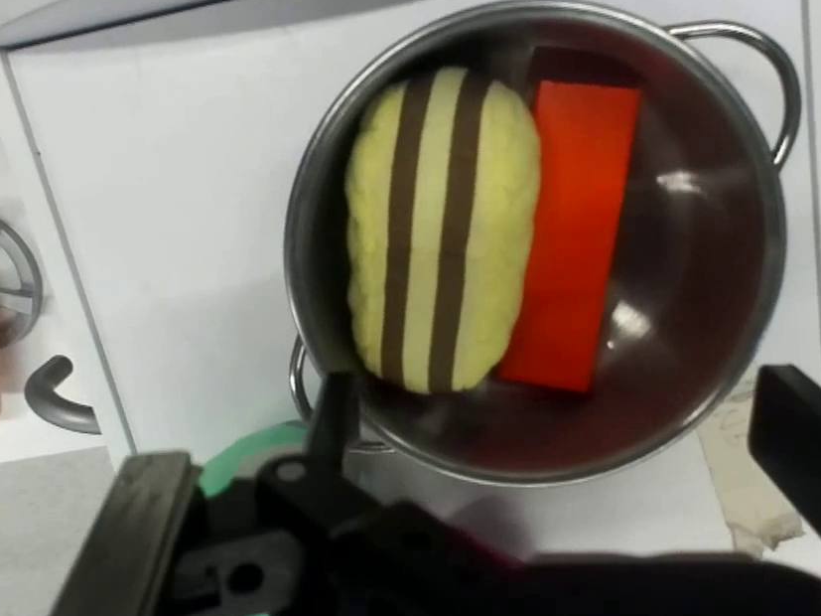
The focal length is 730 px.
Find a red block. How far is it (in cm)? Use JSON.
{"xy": [574, 239], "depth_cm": 21.6}
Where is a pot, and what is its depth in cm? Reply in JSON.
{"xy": [691, 239], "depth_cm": 21.8}
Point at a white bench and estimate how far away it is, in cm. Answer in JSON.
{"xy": [170, 239], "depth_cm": 24.6}
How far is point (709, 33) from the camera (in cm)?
18.5
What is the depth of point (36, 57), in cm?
23.0
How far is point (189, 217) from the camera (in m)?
0.24
